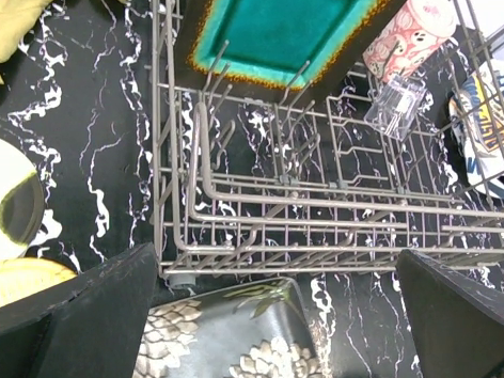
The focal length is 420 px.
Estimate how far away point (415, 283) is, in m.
0.131
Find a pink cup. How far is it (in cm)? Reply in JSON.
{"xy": [424, 24], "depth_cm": 55.7}
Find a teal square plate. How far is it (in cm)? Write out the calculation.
Location: (290, 6)
Edges: (187, 5), (375, 36)
Size in pixels = √((375 − 187)² + (36 − 5)²) = 191 px
True size ≈ 20.6 cm
Depth = focal length × true size ÷ size in pixels = 420 × 20.6 ÷ 191 = 45.3 cm
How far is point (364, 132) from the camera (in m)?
0.656
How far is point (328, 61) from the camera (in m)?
0.499
